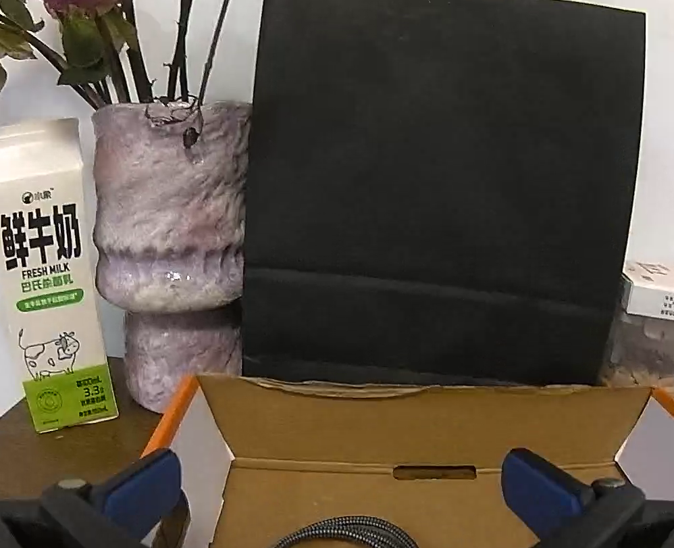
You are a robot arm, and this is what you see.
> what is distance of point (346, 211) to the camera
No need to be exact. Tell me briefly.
32 cm, roughly.
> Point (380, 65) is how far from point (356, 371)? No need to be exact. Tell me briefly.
20 cm or so.
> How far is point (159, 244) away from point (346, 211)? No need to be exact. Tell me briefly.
Roughly 13 cm in a straight line.
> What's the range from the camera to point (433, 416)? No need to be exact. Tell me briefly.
Somewhere near 31 cm.
